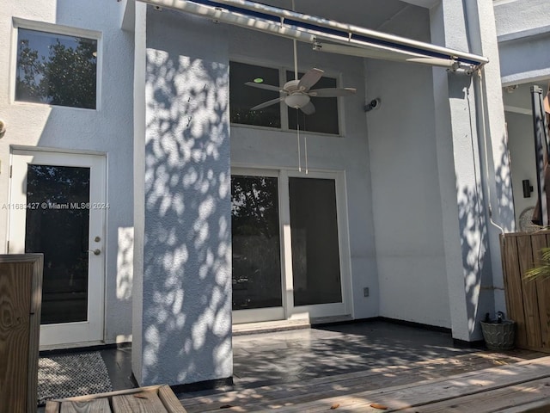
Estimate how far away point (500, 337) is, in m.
3.745
